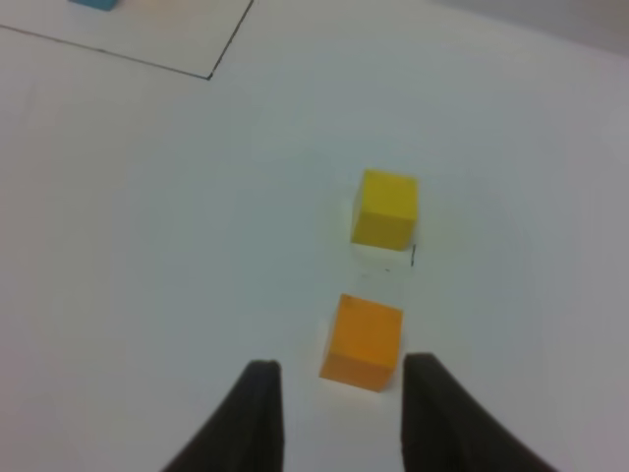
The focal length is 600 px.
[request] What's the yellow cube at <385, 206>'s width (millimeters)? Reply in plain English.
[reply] Roughly 44 millimetres.
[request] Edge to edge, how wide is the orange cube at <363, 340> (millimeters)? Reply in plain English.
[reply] Probably around 41 millimetres.
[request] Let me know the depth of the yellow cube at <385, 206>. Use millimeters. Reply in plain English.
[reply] About 418 millimetres.
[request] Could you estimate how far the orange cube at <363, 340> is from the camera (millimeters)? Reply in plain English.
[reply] Roughly 355 millimetres.
